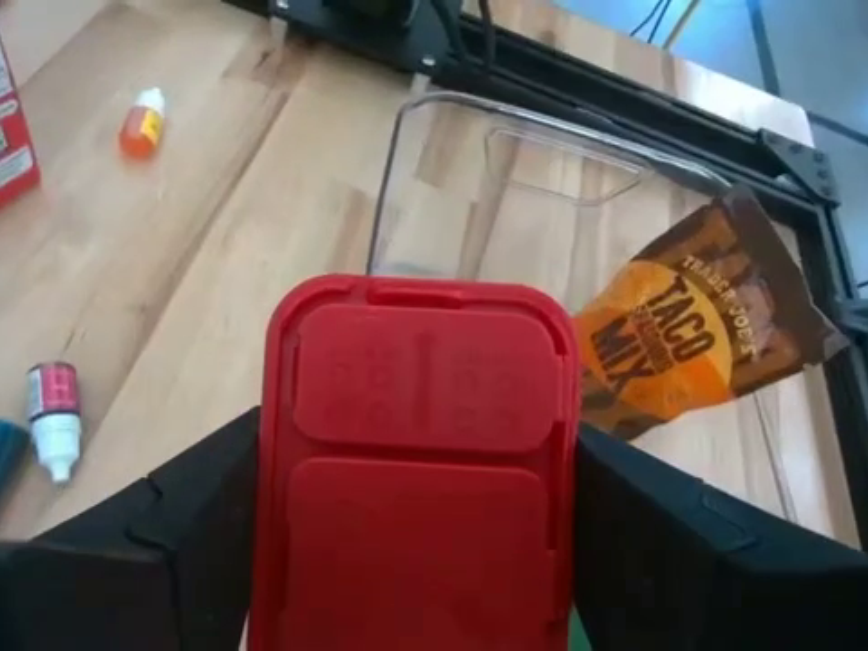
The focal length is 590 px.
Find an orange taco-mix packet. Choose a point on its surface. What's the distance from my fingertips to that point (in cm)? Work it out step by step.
Where the fingertips would meet: pixel (418, 428), depth ≈ 10.9 cm
Orange taco-mix packet: pixel (704, 326), depth ≈ 24.0 cm
Ahead = object depth - fingertip depth = 24.0 - 10.9 = 13.1 cm
Right of the fingertips ≈ 13.1 cm
Down from the fingertips ≈ -1.9 cm
Distance = sqrt(ahead^2 + right^2 + down^2) = sqrt(13.1^2 + 13.1^2 + (-1.9)^2) = 18.6 cm
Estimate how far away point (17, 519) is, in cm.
22.6
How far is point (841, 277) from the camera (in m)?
0.40
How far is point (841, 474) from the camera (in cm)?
33.3
